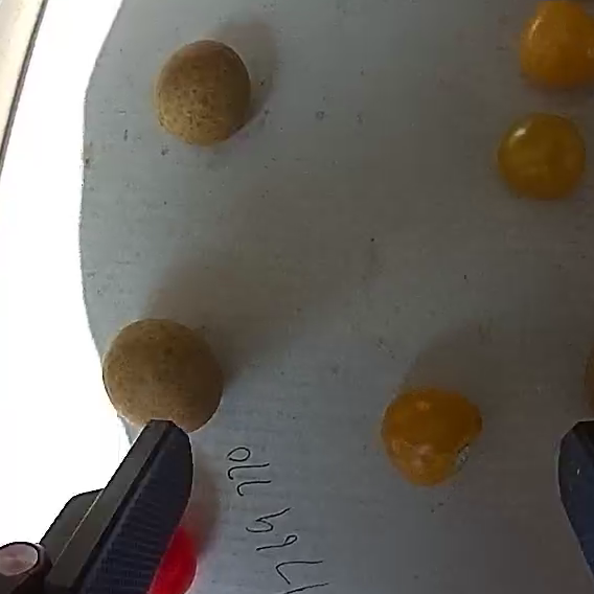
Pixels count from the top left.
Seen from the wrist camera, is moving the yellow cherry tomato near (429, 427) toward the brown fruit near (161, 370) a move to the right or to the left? Left
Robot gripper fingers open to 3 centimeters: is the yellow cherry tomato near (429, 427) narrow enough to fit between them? Yes
